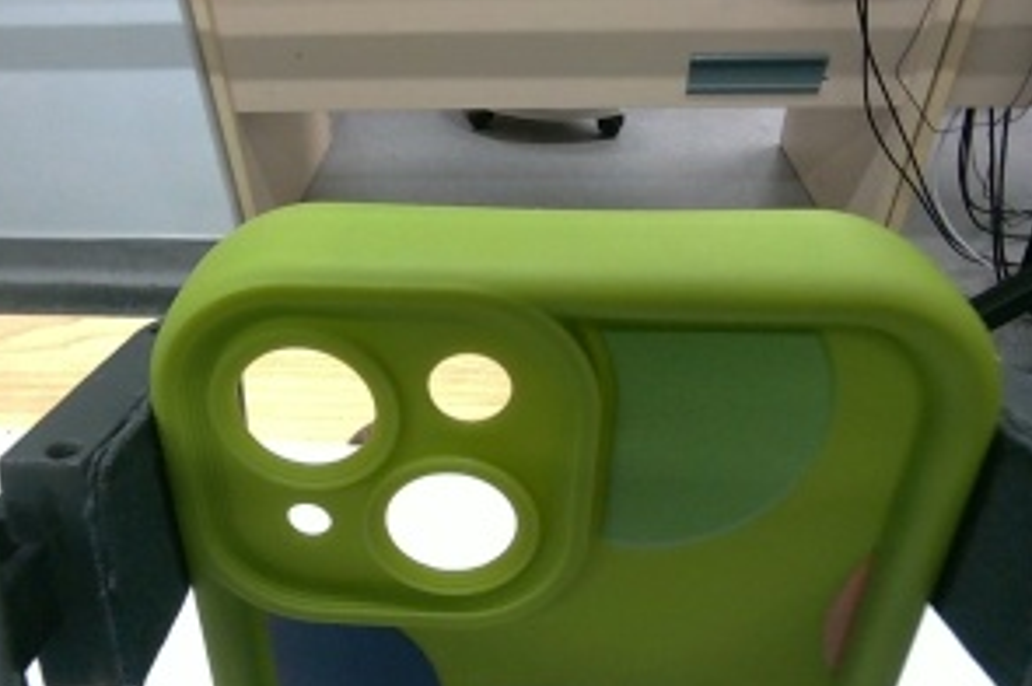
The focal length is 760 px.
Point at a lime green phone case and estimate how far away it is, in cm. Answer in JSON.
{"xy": [704, 474], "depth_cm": 7.7}
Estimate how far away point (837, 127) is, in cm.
149.7
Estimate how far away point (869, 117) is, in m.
1.228
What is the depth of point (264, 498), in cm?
8.0
